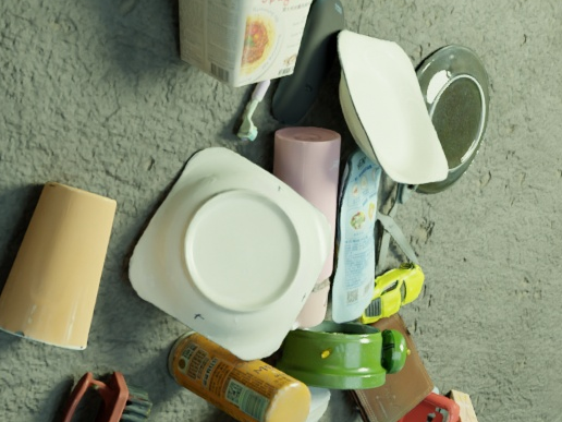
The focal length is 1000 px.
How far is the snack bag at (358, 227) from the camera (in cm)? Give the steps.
Opposite edges: (363, 152), (347, 322)
Actual size parallel to the image plane ≈ 18.0 cm
Size in the image = sqrt((363 - 347)^2 + (322 - 152)^2) = 171 px
Distance = focal length * actual size / size in the image = 1000 * 18.0 / 171 = 105.3 cm
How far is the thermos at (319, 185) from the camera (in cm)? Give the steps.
Opposite edges: (308, 126), (299, 329)
Actual size parallel to the image plane ≈ 20.2 cm
Size in the image = sqrt((308 - 299)^2 + (329 - 126)^2) = 203 px
Distance = focal length * actual size / size in the image = 1000 * 20.2 / 203 = 99.5 cm
